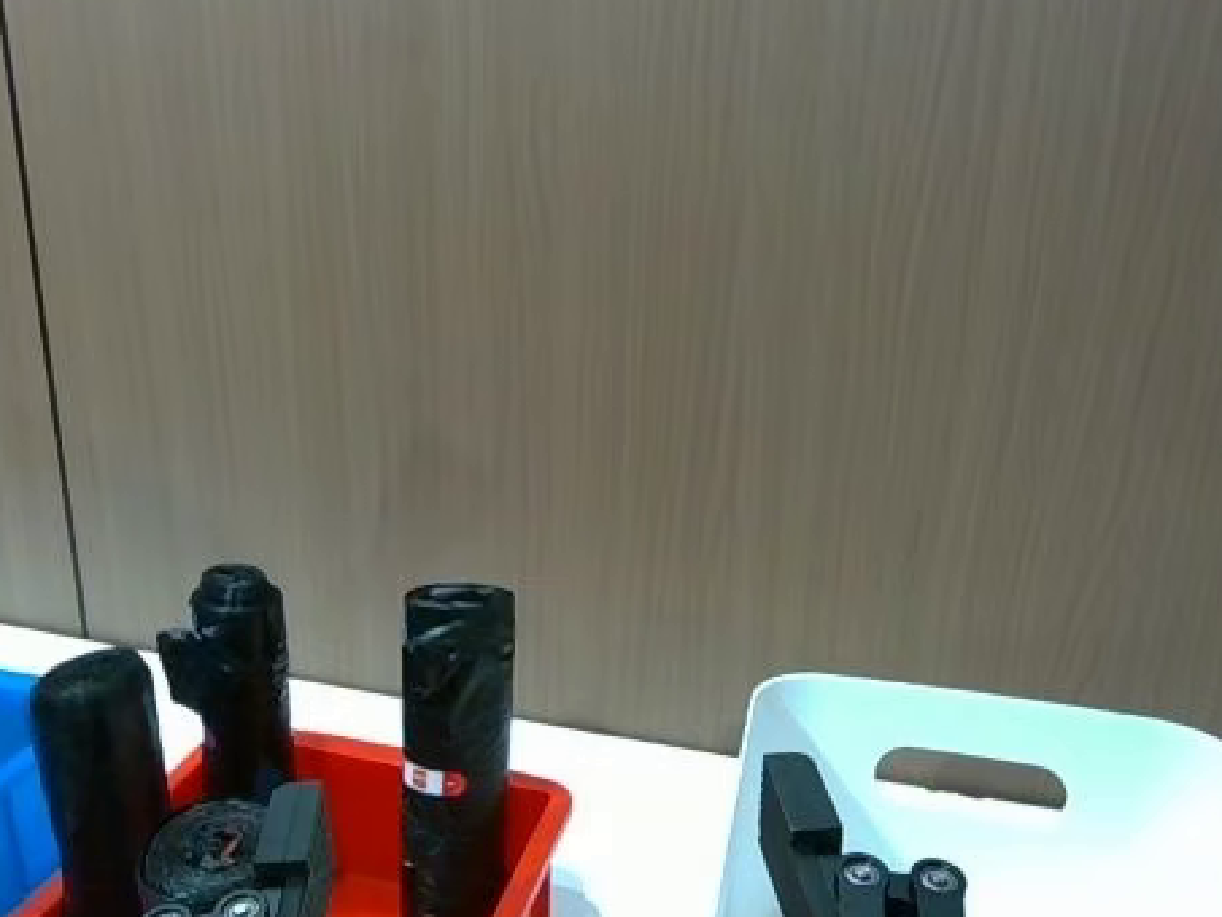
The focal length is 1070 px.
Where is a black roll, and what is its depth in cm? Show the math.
Pixel: (457, 654)
Edges: (405, 776), (505, 776)
Span in the image = 505 - 405 = 100 px
True span ≈ 4.1 cm
Depth = focal length · true span / span in the image = 1070 · 4.1 / 100 = 43.9 cm
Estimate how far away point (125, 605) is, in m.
0.714
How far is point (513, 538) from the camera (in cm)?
61.4
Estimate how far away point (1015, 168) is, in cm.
47.3
